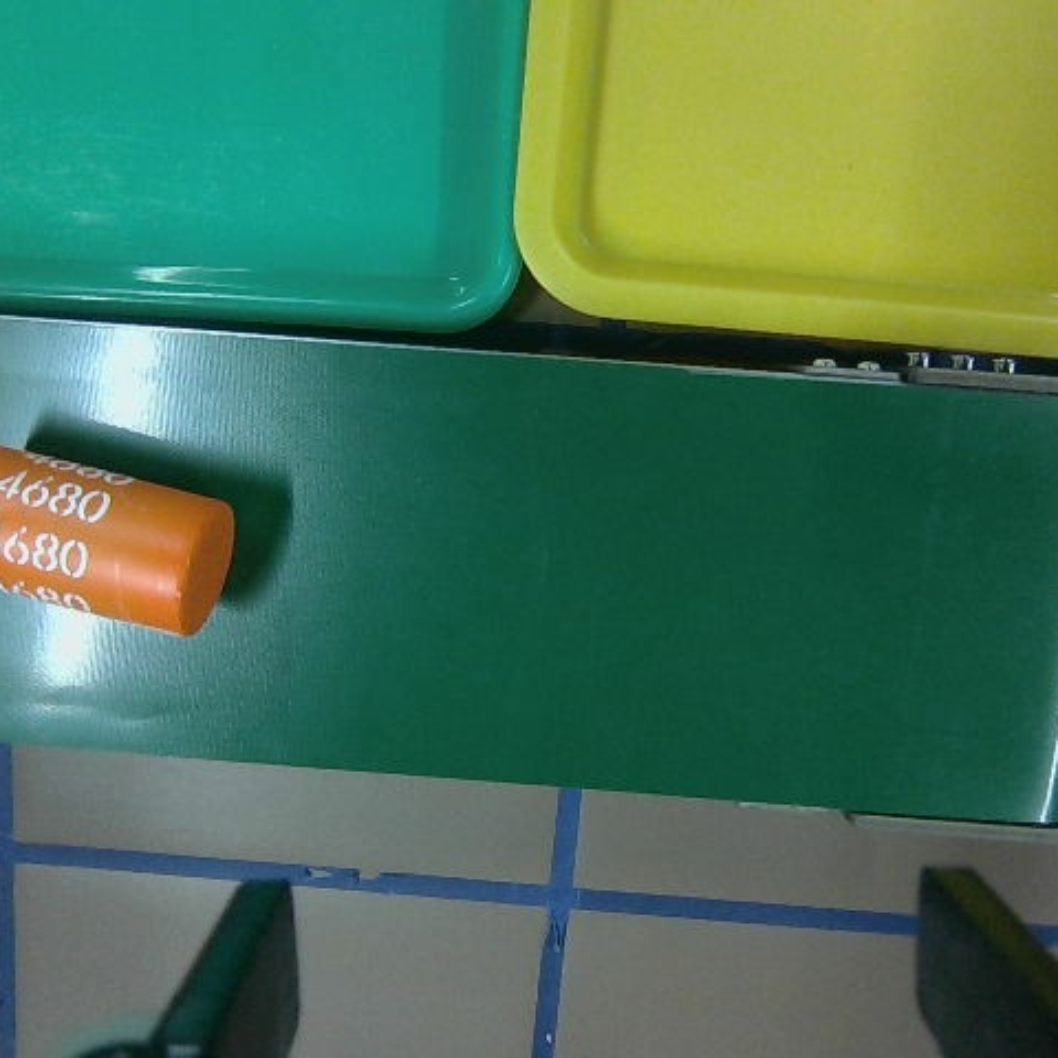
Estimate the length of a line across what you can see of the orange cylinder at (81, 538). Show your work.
True size: about 4.5 cm
Endpoints: (65, 605), (98, 470)
Size in pixels = sqrt((98 - 65)^2 + (605 - 470)^2) = 139 px
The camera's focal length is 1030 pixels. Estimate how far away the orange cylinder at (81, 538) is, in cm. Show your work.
Depth = focal length * true size / size in pixels = 1030 * 4.5 / 139 = 33.3 cm
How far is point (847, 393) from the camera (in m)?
0.34
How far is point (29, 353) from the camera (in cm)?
34.7
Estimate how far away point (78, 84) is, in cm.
39.3
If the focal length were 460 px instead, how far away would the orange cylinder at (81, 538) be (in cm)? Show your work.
Depth = focal length * true size / size in pixels = 460 * 4.5 / 139 = 14.9 cm
